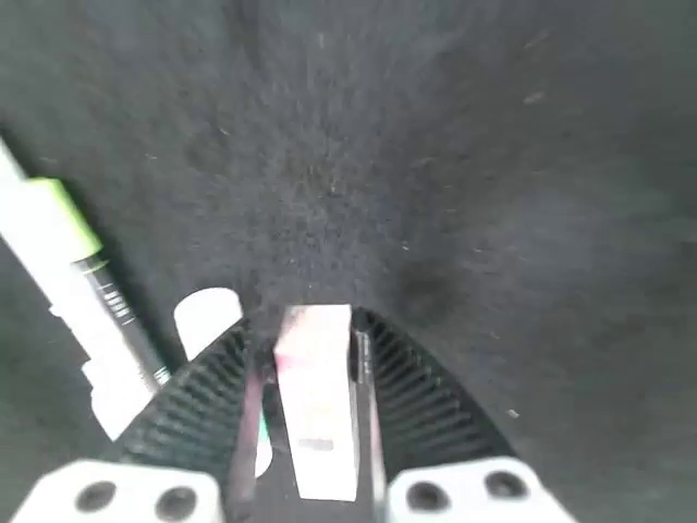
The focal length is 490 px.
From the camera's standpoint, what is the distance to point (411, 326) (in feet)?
0.59

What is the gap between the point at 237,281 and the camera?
172 mm

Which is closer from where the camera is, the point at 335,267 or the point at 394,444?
the point at 394,444

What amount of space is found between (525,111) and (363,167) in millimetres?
48

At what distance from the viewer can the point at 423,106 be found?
0.14 meters

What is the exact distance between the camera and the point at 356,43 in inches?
5.08

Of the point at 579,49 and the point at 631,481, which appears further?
the point at 631,481

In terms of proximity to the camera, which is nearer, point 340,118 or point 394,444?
point 394,444

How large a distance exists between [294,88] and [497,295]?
95 mm

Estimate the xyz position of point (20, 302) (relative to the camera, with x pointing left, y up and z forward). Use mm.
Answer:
(123, -15, 180)

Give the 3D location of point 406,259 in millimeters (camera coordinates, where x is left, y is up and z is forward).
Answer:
(-17, 1, 164)

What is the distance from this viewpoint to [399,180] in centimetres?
15.0

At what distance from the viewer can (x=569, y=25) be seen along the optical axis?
0.410ft

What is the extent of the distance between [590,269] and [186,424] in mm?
133

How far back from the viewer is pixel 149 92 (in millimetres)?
138

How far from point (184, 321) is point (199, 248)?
0.085ft

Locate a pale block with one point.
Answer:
(317, 414)

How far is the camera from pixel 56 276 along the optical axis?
16.0cm
